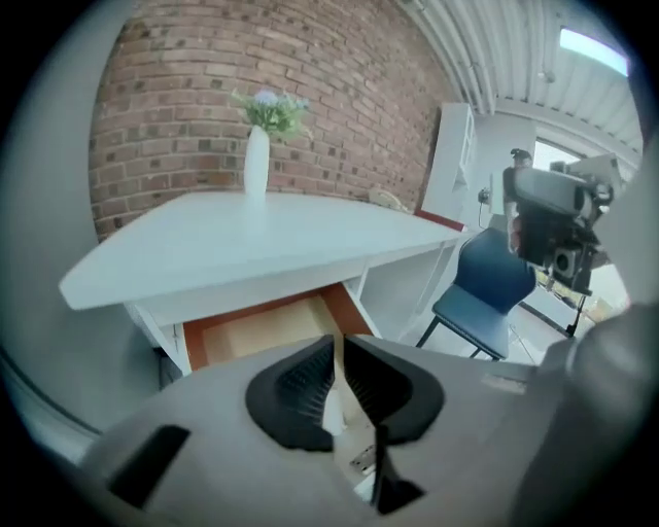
Depth reading at the spot at pixel 449,150, in centimeters? 103.0
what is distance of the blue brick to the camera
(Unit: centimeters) not visible
Could you estimate how far the spot at pixel 250,225 is from the camera, in centimeters? 17.5
More than 30 centimeters between the camera and the white vase? Reply YES or NO. YES
